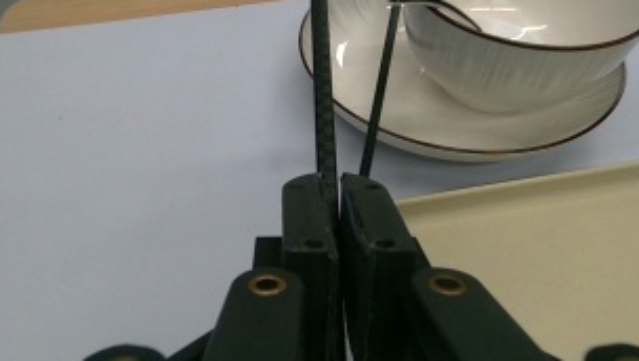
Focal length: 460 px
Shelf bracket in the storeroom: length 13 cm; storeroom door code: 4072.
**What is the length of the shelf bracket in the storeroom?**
13 cm

**Calculate the distance from the surface at (291, 3) to the spot seen at (322, 61). Roughly is fine.**
approximately 25 cm

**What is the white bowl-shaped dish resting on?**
It is resting on a white saucer or plate with a dark rim.

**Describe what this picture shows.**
A black gripper points over a pale tabletop toward some white dark-rimmed crockery, with part of a beige tray at the right.

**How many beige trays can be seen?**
There is one beige tray.

**What is the depth value of the surface at (591, 219)? Roughly is fine.**
approximately 23 cm

**Camera distance of the spot seen at (322, 61)? Roughly is fine.**
approximately 13 cm

**What's the range from the camera to the surface at (337, 59)? Roughly is fine.**
approximately 29 cm

